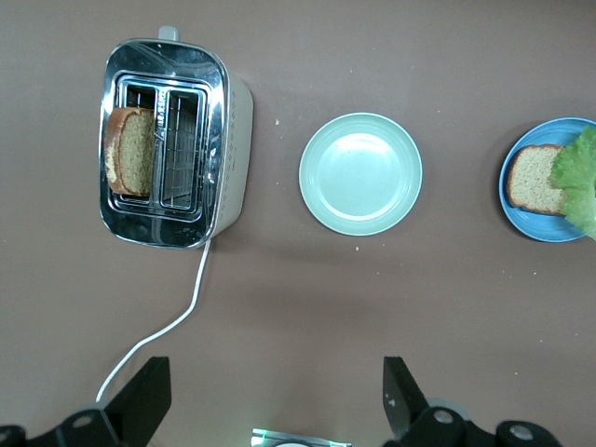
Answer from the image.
Assuming the axes x right, y down, z forward, what is the location of the toaster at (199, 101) in mm relative to the camera?
Answer: (-119, -147, 421)
Using the camera axes x right, y down, z forward, what are the x, y, z coordinates of the bread slice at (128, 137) in mm?
Answer: (-197, -103, 410)
